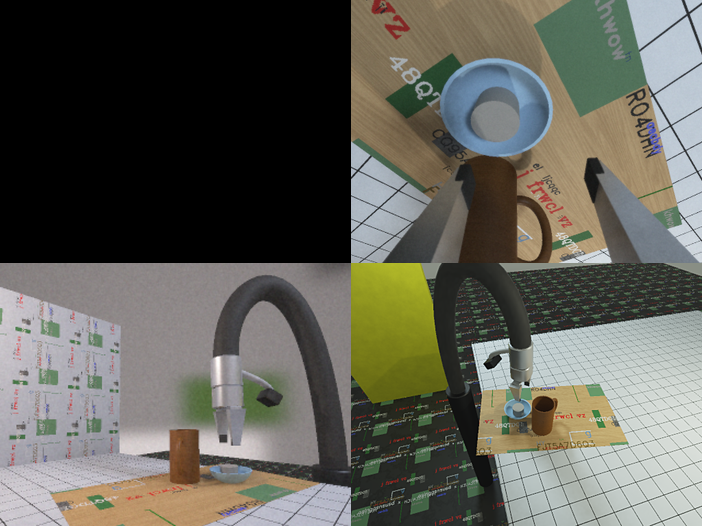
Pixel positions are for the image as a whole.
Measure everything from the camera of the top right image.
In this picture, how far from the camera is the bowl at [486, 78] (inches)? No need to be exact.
6 inches

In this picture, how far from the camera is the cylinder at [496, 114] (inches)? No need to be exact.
6 inches

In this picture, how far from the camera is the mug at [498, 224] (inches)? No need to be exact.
6 inches

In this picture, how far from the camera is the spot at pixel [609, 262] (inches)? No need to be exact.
15 inches

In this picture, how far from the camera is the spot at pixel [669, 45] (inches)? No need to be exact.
6 inches

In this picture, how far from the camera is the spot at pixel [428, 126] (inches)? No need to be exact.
7 inches

